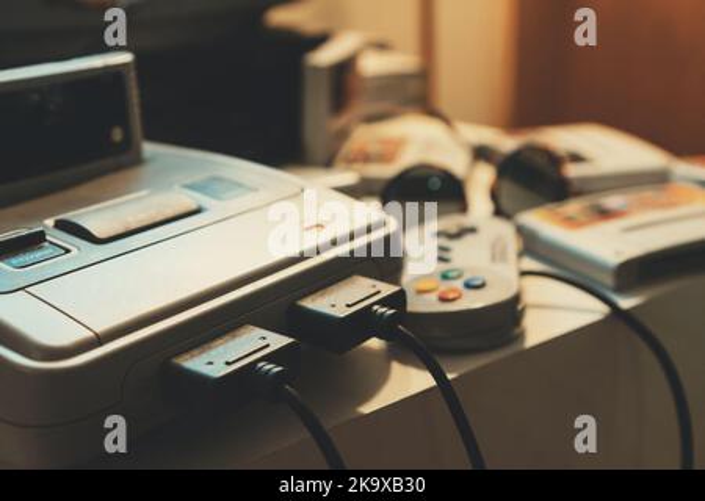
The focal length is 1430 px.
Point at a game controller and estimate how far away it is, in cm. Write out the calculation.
Location: (469, 287)
Edges: (450, 349), (489, 218)
Span in pixels = sqrt((489 - 450)^2 + (349 - 218)^2) = 137 px
Physical span: about 6.9 cm
Distance = focal length * physical span / span in pixels = 1430 * 6.9 / 137 = 72.0 cm
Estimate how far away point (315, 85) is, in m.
0.954
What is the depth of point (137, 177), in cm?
74.7
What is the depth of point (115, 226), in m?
0.673
